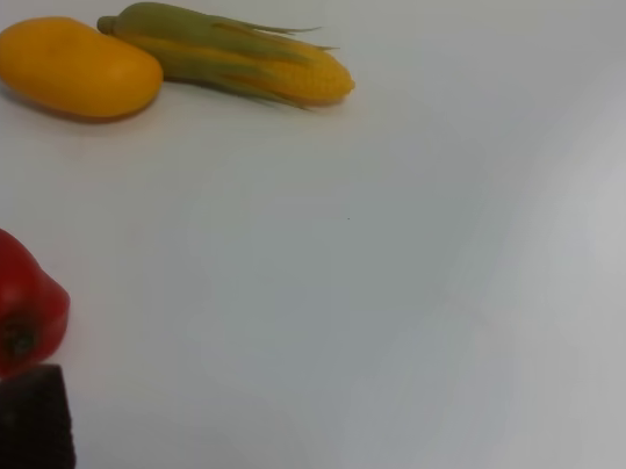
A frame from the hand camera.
(1) Looking at the gripper, is the glossy red bell pepper @ (22, 304) off to its left or its right?
Solution: left
(2) how far till the fingertips are even with the glossy red bell pepper @ (22, 304)
Solution: 21.4 cm
